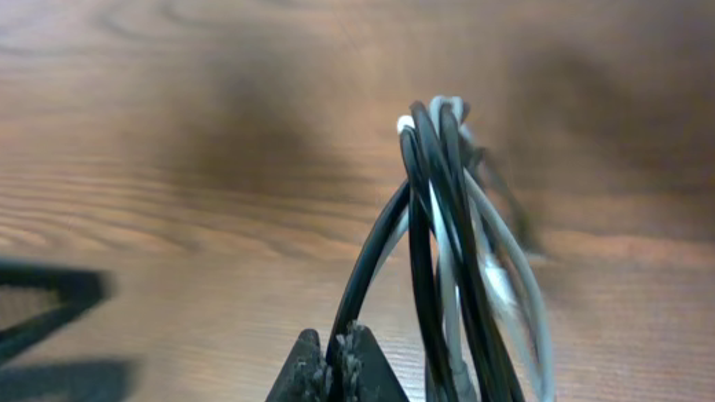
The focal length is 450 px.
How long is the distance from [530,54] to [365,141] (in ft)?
0.426

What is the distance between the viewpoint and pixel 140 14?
0.451 metres

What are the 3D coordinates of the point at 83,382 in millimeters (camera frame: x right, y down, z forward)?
(-93, 62, 143)

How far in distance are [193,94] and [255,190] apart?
121 millimetres

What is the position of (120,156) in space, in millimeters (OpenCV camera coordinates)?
(-229, -43, 416)

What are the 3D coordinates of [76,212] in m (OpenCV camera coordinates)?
(-0.276, 0.011, 0.417)

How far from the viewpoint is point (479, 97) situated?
1.068ft

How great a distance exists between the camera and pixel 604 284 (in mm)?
276

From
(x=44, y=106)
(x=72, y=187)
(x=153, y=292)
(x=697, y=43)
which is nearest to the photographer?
(x=697, y=43)

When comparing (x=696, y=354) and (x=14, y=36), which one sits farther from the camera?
(x=14, y=36)

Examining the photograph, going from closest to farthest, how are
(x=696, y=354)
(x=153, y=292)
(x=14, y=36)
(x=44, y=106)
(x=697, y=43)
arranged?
(x=696, y=354), (x=697, y=43), (x=153, y=292), (x=44, y=106), (x=14, y=36)

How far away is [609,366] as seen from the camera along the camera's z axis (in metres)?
0.266

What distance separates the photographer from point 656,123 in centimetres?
28.8

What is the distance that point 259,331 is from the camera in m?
0.335

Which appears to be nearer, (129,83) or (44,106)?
(129,83)

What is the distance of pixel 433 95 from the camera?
336 mm

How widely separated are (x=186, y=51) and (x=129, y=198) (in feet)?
0.493

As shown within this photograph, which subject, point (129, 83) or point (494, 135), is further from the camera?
point (129, 83)

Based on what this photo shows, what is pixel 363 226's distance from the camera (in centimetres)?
32.9

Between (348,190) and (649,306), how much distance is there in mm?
202

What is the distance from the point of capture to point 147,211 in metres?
0.391

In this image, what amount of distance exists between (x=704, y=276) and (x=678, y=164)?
0.218 ft

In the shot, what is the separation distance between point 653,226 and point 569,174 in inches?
2.18
